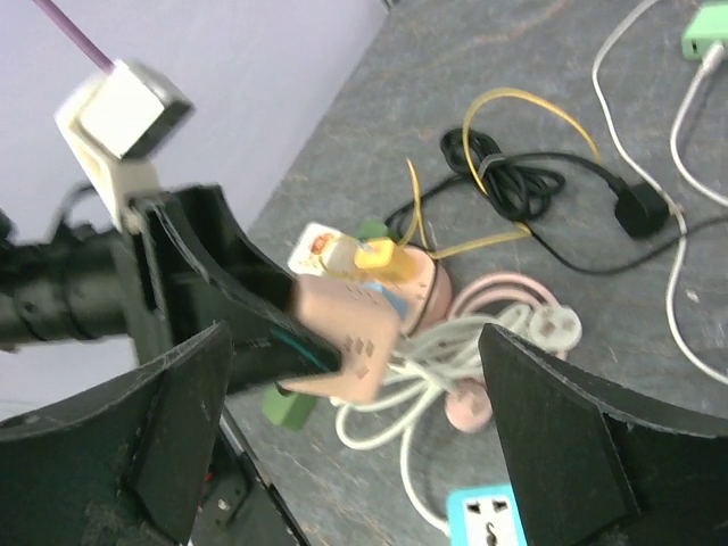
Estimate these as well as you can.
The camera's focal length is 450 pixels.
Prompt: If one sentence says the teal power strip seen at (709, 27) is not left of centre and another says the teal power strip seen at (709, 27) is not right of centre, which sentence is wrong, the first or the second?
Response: the second

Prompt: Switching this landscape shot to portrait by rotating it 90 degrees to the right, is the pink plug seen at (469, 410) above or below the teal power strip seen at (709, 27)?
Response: above

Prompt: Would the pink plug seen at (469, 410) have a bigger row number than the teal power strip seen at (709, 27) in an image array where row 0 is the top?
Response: yes

